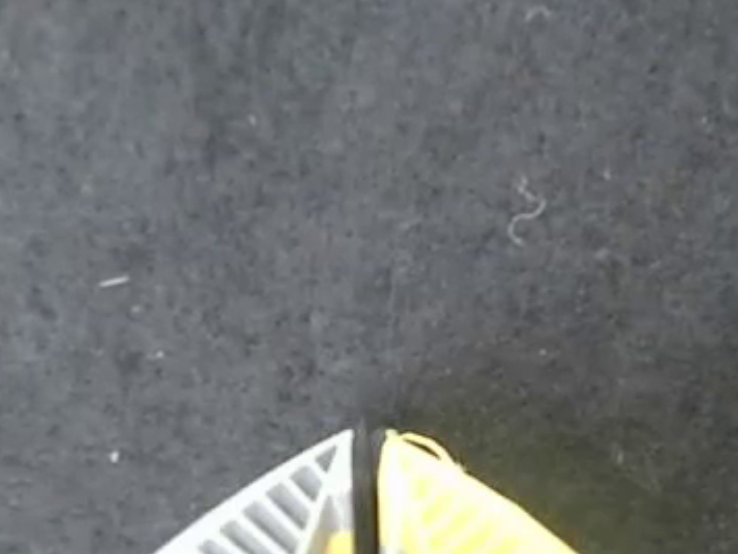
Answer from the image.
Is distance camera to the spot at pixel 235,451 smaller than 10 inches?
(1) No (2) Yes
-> 2
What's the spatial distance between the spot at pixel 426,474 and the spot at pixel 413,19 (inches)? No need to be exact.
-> 2 inches
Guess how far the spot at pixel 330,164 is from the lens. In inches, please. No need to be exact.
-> 5 inches
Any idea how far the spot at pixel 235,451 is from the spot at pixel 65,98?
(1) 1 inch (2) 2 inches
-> 2
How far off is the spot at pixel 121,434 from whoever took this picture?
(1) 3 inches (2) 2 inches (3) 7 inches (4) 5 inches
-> 4
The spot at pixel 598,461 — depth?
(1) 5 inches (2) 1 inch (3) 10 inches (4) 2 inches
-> 1
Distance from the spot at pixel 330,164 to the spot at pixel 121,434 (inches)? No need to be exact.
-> 2 inches
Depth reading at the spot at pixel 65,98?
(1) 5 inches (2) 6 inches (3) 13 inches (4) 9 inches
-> 1
